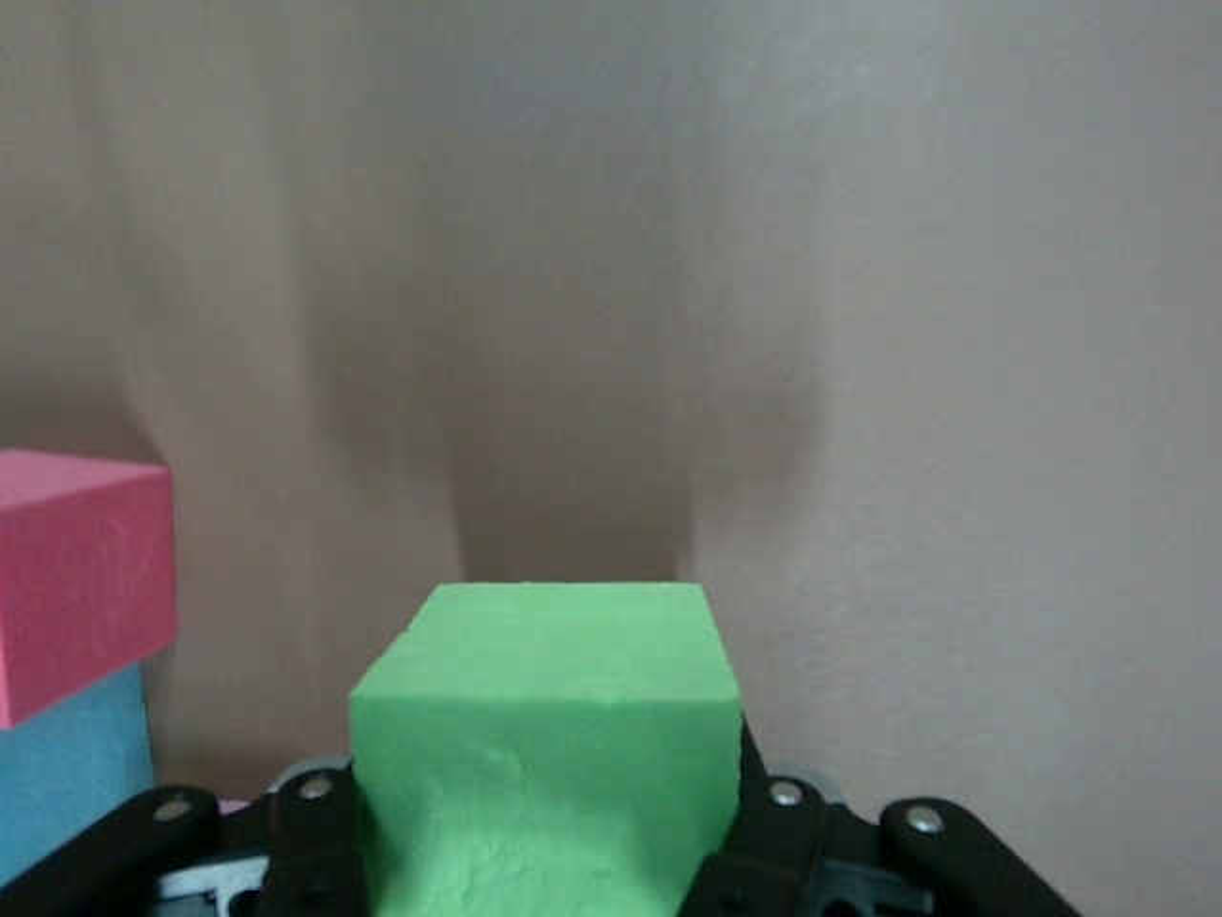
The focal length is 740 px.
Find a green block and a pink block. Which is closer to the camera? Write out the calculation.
Green block: at (545, 730), depth ~ 10.7 cm
Pink block: at (86, 524), depth ~ 20.6 cm
Comparison: 10.7 < 20.6
Answer: green block
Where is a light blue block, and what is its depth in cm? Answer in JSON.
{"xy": [79, 759], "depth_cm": 22.6}
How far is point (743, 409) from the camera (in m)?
0.20
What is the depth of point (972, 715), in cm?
20.9
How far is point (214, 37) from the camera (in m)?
0.21
